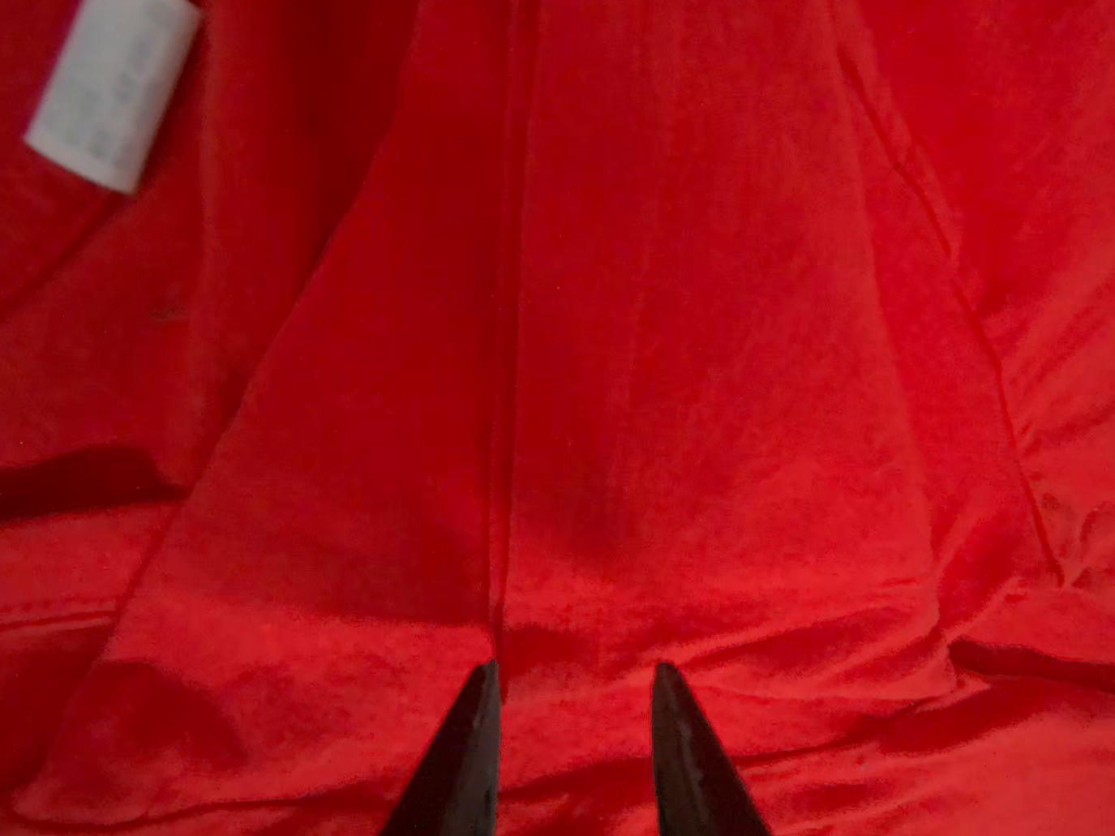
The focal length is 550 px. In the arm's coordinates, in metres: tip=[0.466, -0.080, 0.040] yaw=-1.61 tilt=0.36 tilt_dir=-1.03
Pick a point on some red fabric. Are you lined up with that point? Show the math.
Red fabric: pixel (731, 292)
Where the gripper would land: (543, 631)
Error right in the image ≈ 0.034 m
Error up in the image ≈ 0.063 m
Image right, in the arm's axes = (cos(yaw), sin(yaw)) = (cos(-1.61), sin(-1.61)) = (-0.039, -0.999)
Image up, in the arm's axes = (-sin(yaw), cos(yaw)) = (0.999, -0.039)
Move = error right × image right + error up × image up = 0.034 × (-0.039, -0.999) + 0.063 × (0.999, -0.039) = (0.062, -0.036) m
Goal = tip + move = (0.466, -0.080) + (0.062, -0.036) = (0.528, -0.116) m
Distance to move = √(0.062² + (-0.036)²) = 0.072 m
Lined up (within 0.02 m)? 0.072 ≥ 0.02, so no
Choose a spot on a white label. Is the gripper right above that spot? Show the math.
White label: pixel (126, 49)
Where the gripper would land: (543, 631)
Error right in the image ≈ -0.054 m
Error up in the image ≈ 0.095 m
Image right, in the arm's axes = (cos(yaw), sin(yaw)) = (cos(-1.61), sin(-1.61)) = (-0.039, -0.999)
Image up, in the arm's axes = (-sin(yaw), cos(yaw)) = (0.999, -0.039)
Move = error right × image right + error up × image up = -0.054 × (-0.039, -0.999) + 0.095 × (0.999, -0.039) = (0.097, 0.050) m
Goal = tip + move = (0.466, -0.080) + (0.097, 0.050) = (0.563, -0.030) m
Distance to move = √(0.097² + 0.050²) = 0.109 m
Lined up (within 0.02 m)? 0.109 ≥ 0.02, so no
